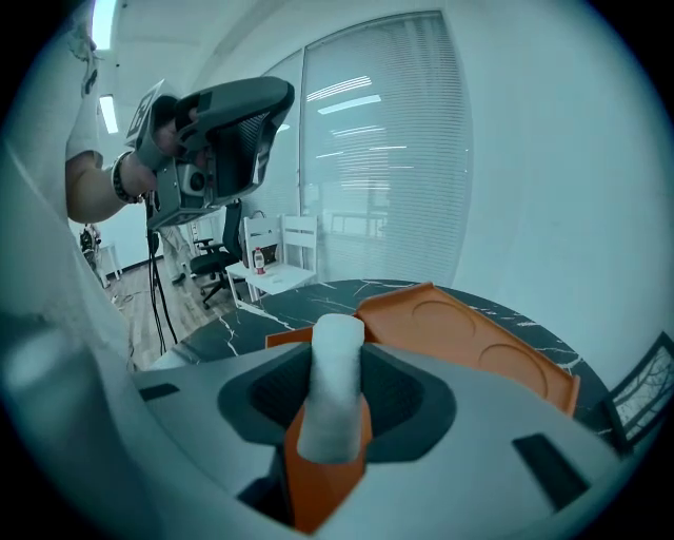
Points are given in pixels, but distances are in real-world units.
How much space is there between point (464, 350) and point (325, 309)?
247 mm

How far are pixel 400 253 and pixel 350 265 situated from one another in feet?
1.236

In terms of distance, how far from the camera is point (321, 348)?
0.309 ft

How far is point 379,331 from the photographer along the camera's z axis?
0.165m

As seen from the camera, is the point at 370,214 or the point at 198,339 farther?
the point at 370,214

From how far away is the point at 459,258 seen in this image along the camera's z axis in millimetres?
762

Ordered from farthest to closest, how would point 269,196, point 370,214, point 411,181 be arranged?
point 269,196, point 370,214, point 411,181

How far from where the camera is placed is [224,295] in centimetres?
171.4

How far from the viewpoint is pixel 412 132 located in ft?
2.147

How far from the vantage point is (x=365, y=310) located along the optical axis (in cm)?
19.7

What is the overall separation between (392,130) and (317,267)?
109.8 centimetres

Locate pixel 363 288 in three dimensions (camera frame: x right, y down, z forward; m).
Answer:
(0.069, 0.056, 0.400)

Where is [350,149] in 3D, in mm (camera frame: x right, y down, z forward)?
(83, -737, 856)

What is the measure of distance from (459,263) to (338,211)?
2.718 feet

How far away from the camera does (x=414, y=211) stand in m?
0.814

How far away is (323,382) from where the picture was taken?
8.4 cm

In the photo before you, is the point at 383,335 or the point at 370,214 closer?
the point at 383,335
